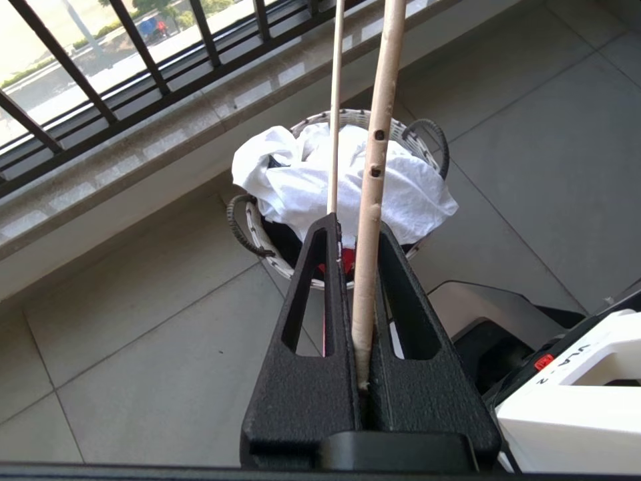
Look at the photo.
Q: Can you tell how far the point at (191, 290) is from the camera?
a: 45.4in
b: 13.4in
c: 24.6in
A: a
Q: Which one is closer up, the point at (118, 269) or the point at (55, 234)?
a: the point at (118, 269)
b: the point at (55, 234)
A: b
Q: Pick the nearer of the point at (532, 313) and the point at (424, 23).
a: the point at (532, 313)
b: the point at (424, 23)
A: a
